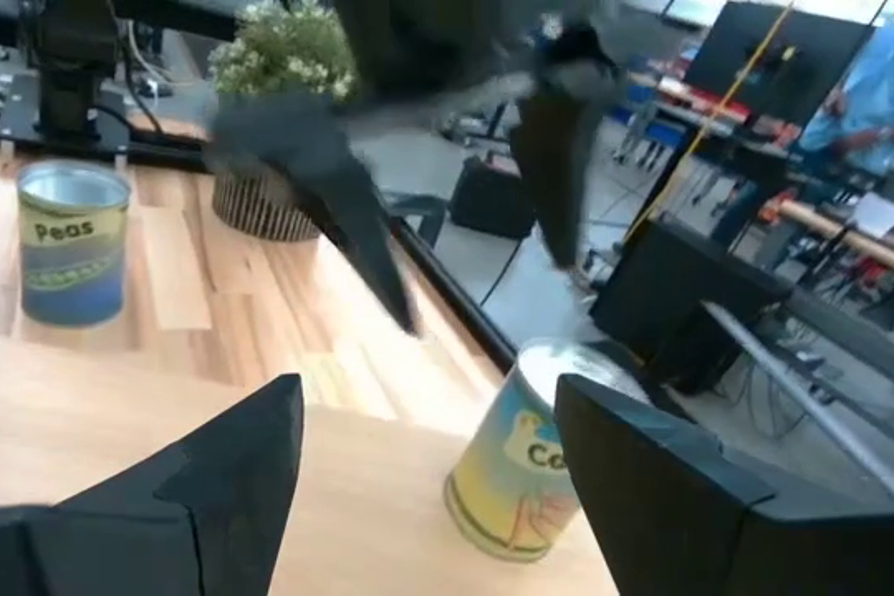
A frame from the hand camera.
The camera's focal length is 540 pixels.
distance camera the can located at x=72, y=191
35.9 centimetres
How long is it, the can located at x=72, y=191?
11.5 centimetres
